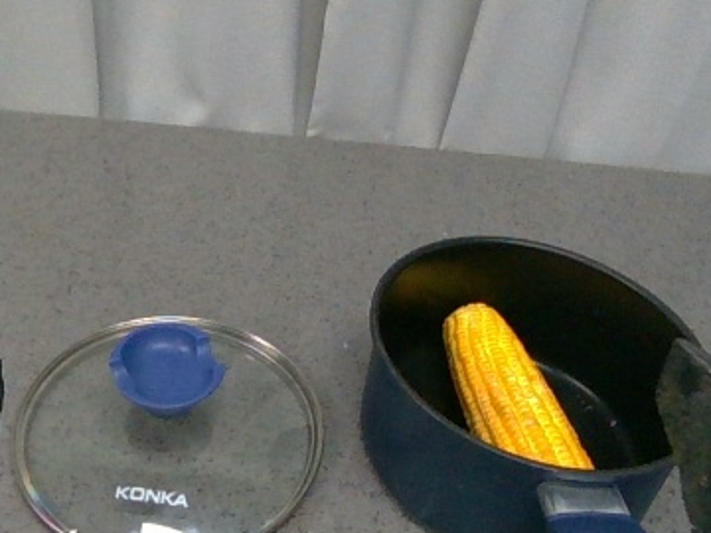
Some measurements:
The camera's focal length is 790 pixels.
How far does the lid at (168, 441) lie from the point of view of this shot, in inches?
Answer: Around 16.8 inches.
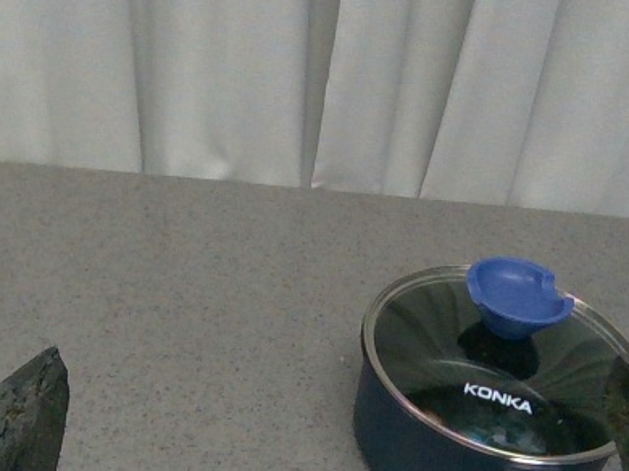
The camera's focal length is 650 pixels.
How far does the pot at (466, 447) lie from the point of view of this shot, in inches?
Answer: Around 13.3 inches.
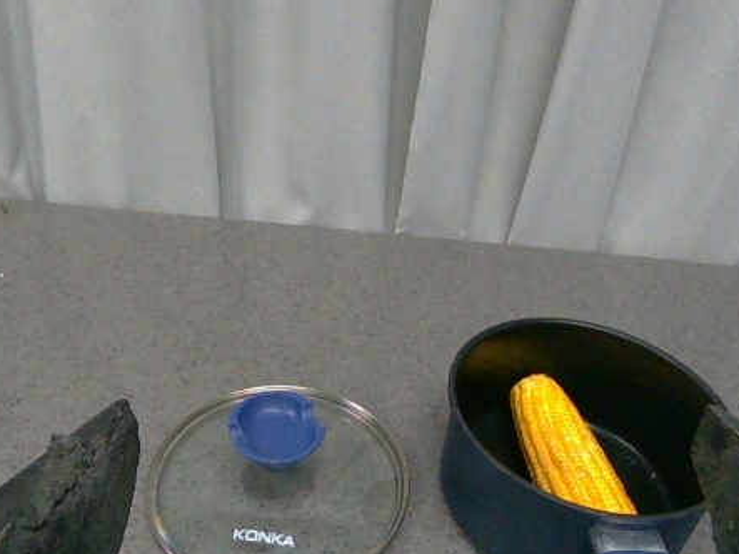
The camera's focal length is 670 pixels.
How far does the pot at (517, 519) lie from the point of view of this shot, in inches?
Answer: Around 14.1 inches.
